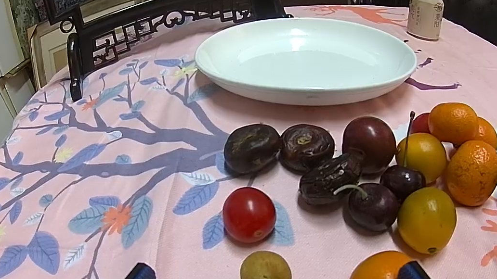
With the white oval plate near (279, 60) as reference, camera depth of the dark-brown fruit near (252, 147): closer.
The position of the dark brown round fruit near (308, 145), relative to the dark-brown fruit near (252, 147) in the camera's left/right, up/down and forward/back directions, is 3.9 cm to the right, 0.3 cm up and 0.7 cm forward.
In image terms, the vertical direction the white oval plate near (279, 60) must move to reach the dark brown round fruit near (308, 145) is down.
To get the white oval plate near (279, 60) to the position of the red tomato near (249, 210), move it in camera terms 1.9 cm to the left, 16.6 cm down and 19.0 cm back.
